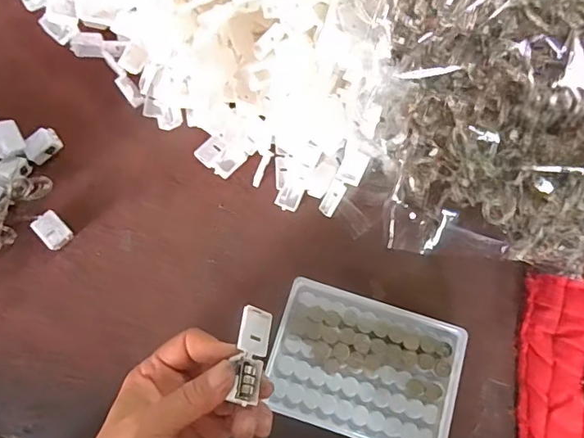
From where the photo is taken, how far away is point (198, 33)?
0.382 metres

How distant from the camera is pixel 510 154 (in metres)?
0.348

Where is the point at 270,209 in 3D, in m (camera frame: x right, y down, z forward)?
(-0.017, -0.007, 0.401)

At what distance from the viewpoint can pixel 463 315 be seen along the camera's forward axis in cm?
38.5

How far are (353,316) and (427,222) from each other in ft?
0.315

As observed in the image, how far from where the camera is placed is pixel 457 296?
1.274ft

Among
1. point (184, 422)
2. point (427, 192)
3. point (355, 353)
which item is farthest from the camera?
point (427, 192)

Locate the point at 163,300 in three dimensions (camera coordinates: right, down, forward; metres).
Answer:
(-0.098, 0.062, 0.377)

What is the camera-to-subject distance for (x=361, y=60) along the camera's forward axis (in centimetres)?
38.7

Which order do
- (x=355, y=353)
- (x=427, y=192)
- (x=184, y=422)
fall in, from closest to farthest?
(x=184, y=422), (x=355, y=353), (x=427, y=192)

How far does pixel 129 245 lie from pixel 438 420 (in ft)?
0.862

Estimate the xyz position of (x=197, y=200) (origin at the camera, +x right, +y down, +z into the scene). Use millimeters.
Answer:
(-78, -16, 409)

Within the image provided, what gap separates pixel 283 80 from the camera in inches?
15.53

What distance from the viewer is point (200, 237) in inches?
15.60

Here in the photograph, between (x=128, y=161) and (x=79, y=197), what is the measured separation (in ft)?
0.162

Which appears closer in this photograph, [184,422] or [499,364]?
[184,422]

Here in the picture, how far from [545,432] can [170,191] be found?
0.334 meters

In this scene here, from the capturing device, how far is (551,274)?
1.274 feet

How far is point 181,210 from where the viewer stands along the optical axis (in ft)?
1.329

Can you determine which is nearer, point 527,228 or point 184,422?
point 184,422

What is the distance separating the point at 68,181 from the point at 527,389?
15.34 inches

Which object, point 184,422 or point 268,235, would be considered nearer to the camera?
point 184,422

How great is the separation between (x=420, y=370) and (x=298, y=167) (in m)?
0.180
